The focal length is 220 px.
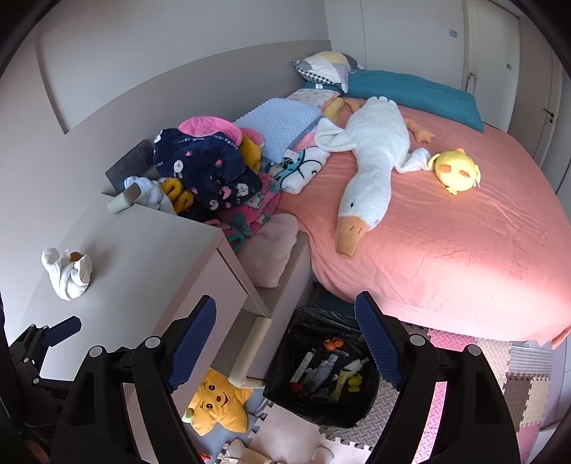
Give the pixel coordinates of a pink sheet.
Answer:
(464,250)

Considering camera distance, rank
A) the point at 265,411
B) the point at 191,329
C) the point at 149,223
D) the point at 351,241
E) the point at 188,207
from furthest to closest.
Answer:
1. the point at 265,411
2. the point at 351,241
3. the point at 188,207
4. the point at 149,223
5. the point at 191,329

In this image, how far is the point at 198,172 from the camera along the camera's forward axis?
18.27 inches

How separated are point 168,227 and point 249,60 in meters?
1.018

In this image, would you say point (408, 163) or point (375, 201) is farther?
point (408, 163)

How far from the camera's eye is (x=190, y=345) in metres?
0.078

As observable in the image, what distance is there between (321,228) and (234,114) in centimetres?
68.9

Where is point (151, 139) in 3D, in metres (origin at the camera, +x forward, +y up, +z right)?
(0.561, 0.328, -0.436)

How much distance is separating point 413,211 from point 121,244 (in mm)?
754

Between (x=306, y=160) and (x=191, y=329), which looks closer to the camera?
(x=191, y=329)

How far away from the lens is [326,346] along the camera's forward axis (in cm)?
78.4

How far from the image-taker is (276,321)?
0.575 metres

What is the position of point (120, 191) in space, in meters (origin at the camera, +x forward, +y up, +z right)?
(0.514, 0.146, -0.498)

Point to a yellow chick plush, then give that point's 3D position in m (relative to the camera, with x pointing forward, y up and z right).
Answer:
(457,171), at (0.584, 0.246, 0.622)

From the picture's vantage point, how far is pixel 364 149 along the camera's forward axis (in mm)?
680

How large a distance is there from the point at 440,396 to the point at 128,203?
48.03 inches

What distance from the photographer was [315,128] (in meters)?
0.790

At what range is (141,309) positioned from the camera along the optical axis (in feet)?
0.715

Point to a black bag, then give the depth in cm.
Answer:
[323,410], 57.4 cm

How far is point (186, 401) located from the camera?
269mm

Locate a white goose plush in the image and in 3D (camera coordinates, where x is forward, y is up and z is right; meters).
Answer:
(371, 161), at (0.635, 0.253, 0.277)

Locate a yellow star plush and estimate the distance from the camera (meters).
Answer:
(218,403), 0.639 meters
